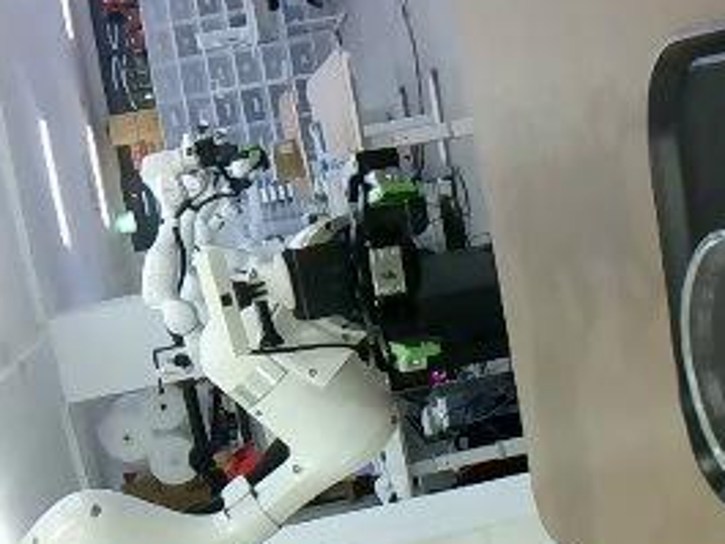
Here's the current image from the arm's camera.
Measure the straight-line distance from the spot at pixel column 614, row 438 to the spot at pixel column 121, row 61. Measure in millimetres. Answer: 7290 mm
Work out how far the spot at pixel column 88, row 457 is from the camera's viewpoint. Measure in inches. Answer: 227.8 in
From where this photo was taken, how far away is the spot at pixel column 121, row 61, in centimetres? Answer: 748.7 cm
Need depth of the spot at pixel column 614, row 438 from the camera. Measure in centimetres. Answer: 74.0 cm
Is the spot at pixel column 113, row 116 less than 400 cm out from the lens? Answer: no
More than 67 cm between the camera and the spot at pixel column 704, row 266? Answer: no
